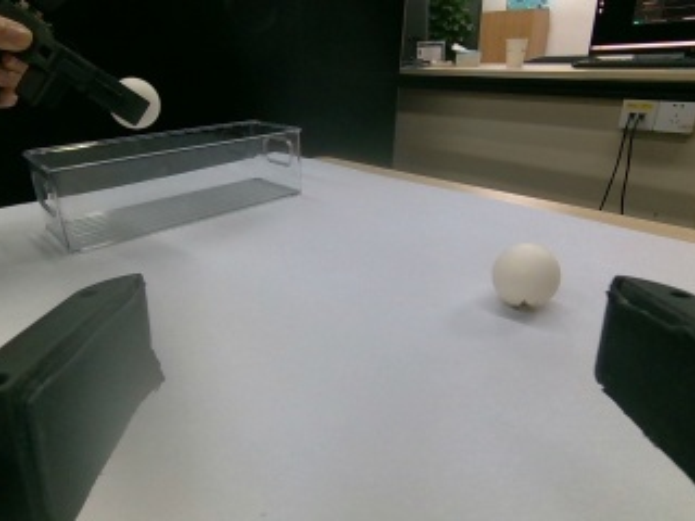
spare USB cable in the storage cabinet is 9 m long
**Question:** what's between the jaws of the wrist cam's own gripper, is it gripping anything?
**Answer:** not gripping anything

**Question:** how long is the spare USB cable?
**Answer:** 9 m

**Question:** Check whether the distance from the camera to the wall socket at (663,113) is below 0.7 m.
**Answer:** No

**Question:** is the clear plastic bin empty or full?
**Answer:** empty

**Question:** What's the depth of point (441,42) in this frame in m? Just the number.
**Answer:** 2.11

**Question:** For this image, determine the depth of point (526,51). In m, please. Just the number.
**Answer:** 1.99

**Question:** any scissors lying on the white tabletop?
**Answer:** no

